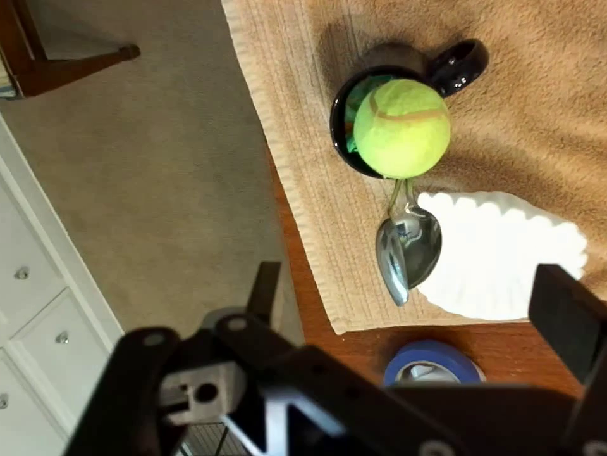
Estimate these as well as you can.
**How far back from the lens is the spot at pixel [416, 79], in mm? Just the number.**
303

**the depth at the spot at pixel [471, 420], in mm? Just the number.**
85

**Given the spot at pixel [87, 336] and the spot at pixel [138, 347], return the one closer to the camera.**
spot at pixel [138, 347]

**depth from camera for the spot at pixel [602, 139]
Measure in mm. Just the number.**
382

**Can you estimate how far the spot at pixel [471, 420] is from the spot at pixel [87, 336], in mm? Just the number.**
1872

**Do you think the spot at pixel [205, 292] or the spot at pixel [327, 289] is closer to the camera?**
spot at pixel [327, 289]

